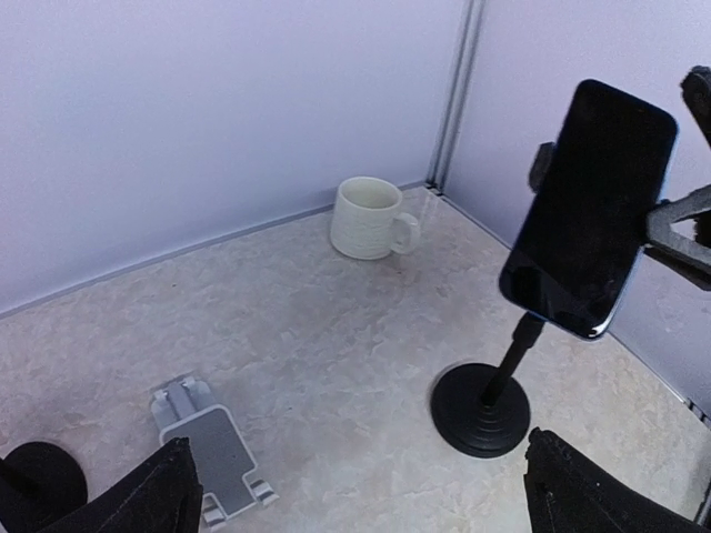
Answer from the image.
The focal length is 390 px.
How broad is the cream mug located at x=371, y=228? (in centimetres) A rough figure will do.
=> 11 centimetres.
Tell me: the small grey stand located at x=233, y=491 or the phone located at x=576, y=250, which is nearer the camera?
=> The phone.
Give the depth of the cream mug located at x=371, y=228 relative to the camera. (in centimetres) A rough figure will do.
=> 52 centimetres.
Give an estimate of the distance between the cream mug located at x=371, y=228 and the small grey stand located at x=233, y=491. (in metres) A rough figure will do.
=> 0.36 metres.
